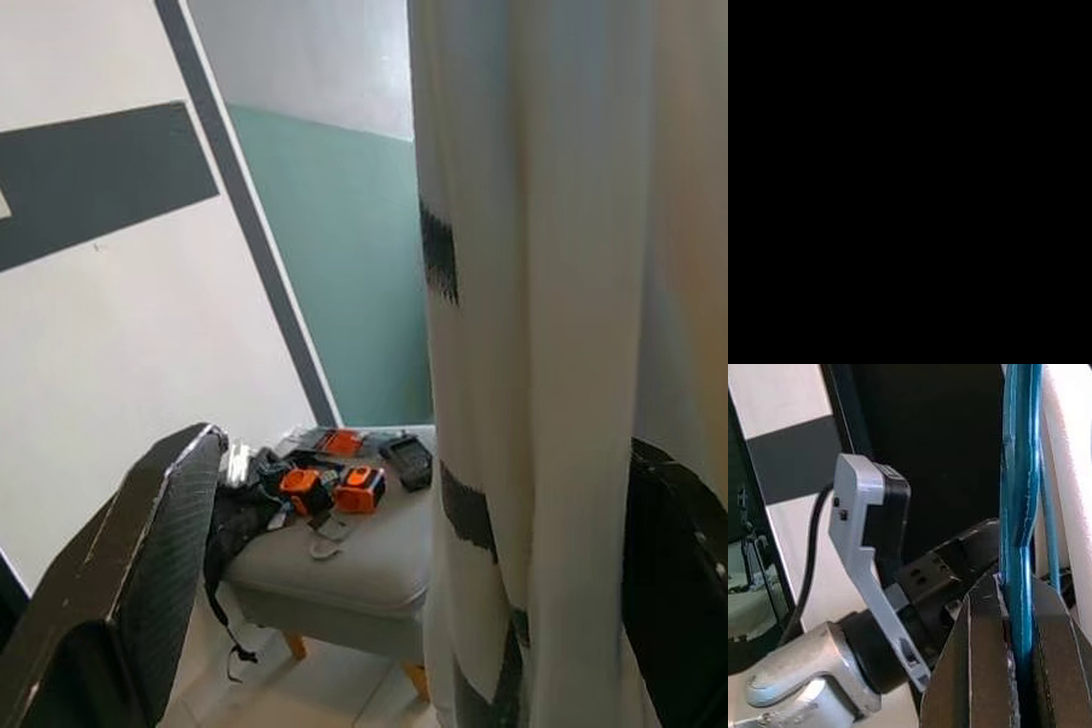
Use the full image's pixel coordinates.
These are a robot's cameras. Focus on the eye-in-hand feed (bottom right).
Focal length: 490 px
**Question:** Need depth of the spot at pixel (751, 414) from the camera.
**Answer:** roughly 131.2 cm

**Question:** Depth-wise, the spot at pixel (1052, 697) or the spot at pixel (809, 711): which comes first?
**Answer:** the spot at pixel (1052, 697)

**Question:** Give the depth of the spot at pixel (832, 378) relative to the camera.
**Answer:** roughly 120.8 cm

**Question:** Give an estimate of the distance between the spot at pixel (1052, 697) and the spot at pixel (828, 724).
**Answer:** roughly 21.8 cm

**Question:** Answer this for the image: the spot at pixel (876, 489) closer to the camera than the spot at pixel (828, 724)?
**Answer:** yes

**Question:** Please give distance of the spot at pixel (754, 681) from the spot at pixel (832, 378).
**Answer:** roughly 106.8 cm

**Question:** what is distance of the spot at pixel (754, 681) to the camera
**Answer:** roughly 26.1 cm

